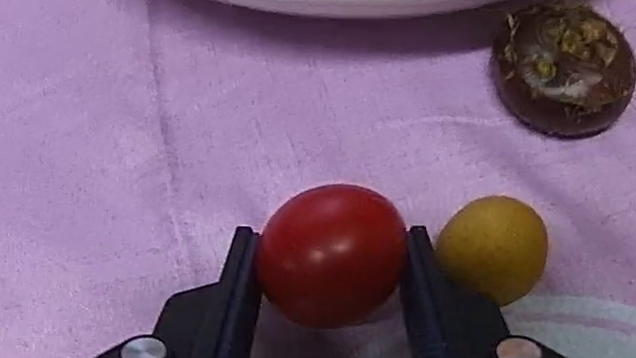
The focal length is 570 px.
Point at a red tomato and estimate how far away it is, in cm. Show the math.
Location: (328, 263)
Edges: (257, 256), (405, 256)
Size in pixels = 405 - 257 = 148 px
Physical size: about 2.9 cm
Depth = focal length * physical size / size in pixels = 570 * 2.9 / 148 = 11.2 cm
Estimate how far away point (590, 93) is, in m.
0.139
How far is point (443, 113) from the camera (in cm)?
15.9
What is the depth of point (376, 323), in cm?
12.7
